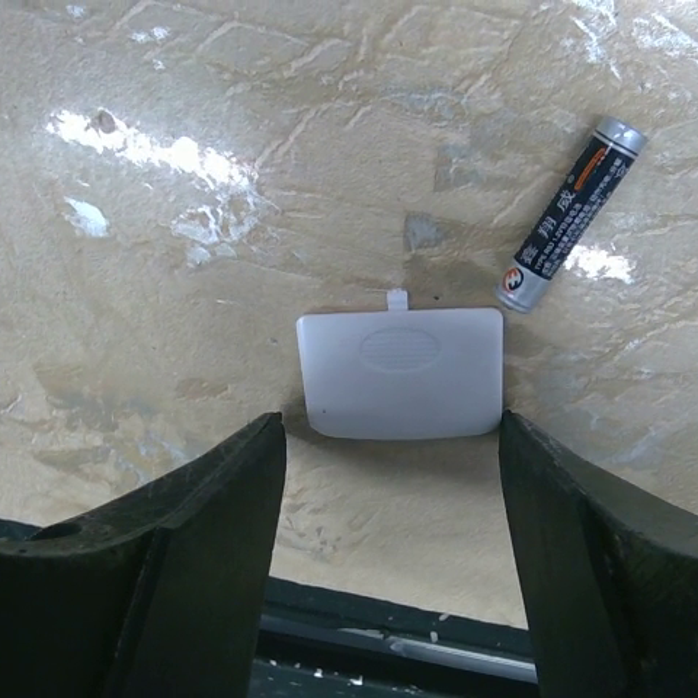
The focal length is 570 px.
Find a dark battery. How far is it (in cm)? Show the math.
Location: (615, 144)
Opposite edges: (511, 307), (627, 125)
Size in the image = sqrt((627 - 511)^2 + (307 - 125)^2) = 216 px
Actual size ≈ 4.3 cm
Distance from the camera = focal length * actual size / size in the image = 570 * 4.3 / 216 = 11.3 cm
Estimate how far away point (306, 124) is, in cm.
11.8
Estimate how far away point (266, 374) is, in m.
0.15
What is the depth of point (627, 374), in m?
0.14
